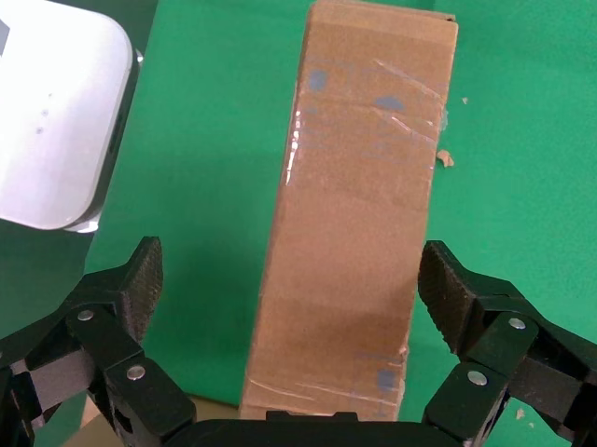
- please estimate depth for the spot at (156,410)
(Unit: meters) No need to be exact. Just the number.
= 0.07
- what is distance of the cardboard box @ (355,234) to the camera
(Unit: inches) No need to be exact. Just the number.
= 5
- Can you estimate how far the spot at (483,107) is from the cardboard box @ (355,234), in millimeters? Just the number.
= 315
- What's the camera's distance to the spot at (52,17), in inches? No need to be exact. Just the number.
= 27
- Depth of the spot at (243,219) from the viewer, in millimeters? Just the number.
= 377
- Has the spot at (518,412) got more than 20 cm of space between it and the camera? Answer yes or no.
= yes
